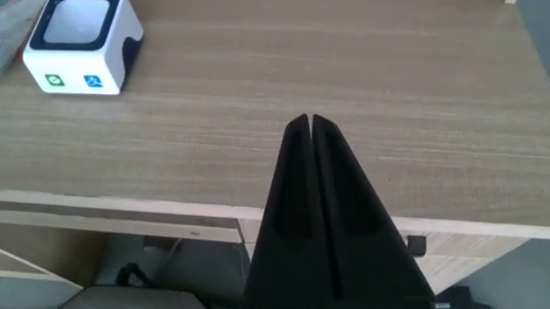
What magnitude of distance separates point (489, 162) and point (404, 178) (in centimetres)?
9.7

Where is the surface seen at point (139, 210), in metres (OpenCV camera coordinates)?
(-0.138, 0.057, 0.368)

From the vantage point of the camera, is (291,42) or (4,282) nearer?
(291,42)

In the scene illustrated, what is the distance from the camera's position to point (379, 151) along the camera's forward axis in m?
0.379

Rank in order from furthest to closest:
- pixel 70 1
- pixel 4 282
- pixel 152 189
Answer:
pixel 4 282
pixel 70 1
pixel 152 189

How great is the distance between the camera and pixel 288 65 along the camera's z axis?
0.445m

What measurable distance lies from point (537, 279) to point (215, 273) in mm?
919

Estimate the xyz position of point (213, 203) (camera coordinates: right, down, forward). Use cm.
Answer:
(-5.9, 4.6, 34.4)

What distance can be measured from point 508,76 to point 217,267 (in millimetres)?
792

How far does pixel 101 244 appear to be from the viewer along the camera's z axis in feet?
3.477

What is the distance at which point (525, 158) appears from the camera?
1.239ft

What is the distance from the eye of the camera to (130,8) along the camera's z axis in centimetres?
44.4

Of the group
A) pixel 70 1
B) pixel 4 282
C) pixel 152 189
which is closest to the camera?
pixel 152 189

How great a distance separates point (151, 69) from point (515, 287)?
1.125 metres

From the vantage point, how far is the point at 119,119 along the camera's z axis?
15.59 inches

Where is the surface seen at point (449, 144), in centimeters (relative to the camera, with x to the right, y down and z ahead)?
(18.8, -1.1, 38.5)

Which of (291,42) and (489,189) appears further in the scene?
(291,42)

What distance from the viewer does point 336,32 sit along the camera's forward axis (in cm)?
48.1

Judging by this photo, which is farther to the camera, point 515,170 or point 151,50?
point 151,50

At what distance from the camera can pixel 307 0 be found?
1.709 ft

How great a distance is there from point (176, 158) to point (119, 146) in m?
0.065

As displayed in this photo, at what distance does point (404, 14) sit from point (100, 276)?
3.188 feet

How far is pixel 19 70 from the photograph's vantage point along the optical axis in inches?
17.26
